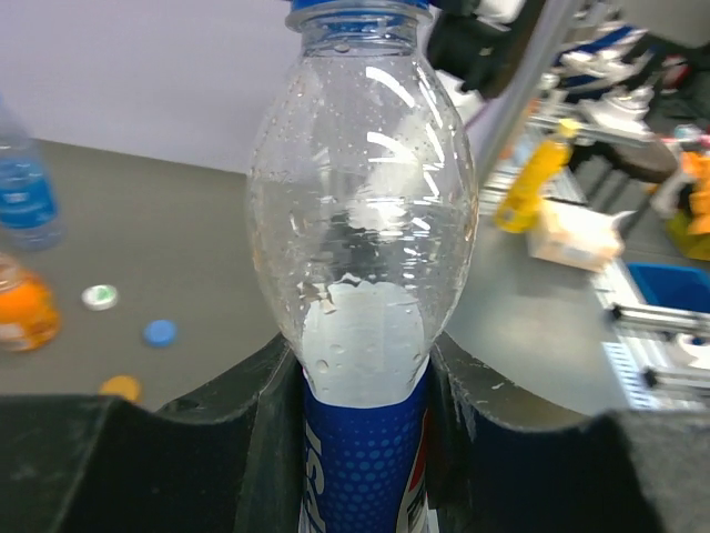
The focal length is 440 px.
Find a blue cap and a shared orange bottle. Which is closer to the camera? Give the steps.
Blue cap: at (159, 333), depth ≈ 52.9 cm
Shared orange bottle: at (28, 313), depth ≈ 44.9 cm
Depths: 44.9 < 52.9
Closer to the camera: shared orange bottle
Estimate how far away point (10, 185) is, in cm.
50.0
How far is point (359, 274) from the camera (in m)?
0.090
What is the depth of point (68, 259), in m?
0.579
